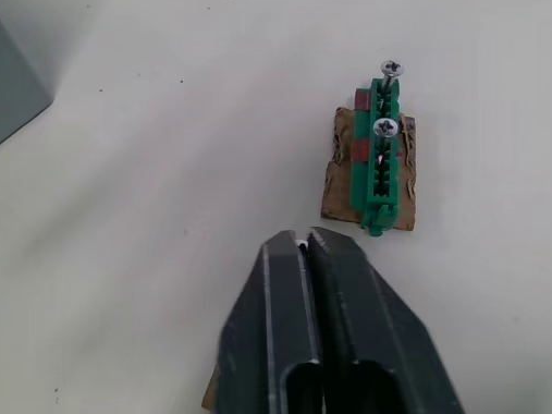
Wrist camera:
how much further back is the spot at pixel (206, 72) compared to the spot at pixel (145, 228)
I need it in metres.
0.025
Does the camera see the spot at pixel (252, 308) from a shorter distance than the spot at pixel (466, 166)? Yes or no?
yes
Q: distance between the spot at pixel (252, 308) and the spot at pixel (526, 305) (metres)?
0.081
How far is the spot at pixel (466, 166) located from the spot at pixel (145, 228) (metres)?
0.097
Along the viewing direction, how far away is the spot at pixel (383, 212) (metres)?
0.114
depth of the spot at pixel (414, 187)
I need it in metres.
0.124
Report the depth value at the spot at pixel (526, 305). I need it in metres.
0.111
